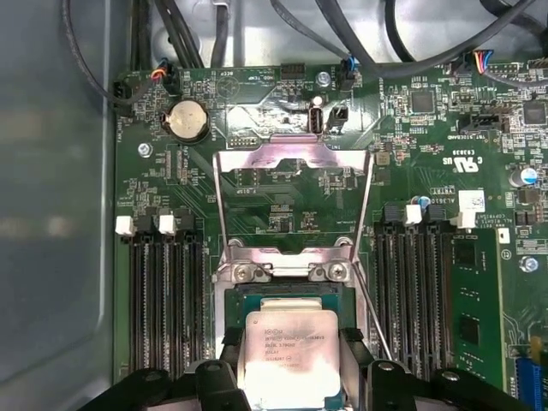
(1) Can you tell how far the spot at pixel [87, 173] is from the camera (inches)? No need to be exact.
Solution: 6 in
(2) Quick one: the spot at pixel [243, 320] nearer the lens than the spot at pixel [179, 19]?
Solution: Yes
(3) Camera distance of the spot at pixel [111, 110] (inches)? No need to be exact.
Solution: 7 in
